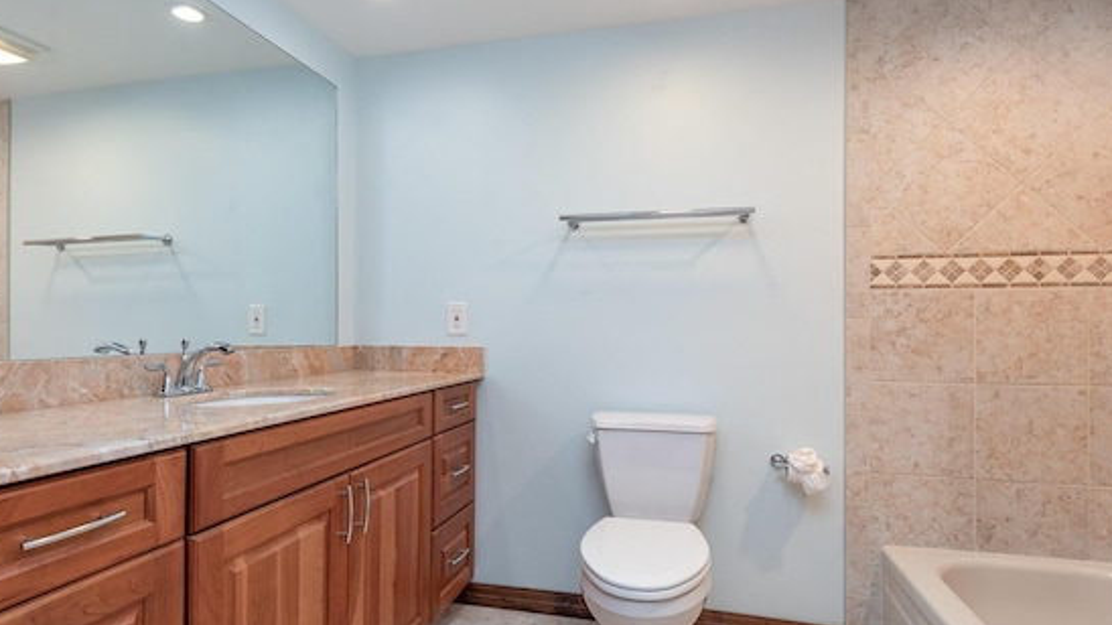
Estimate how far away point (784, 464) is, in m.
1.877
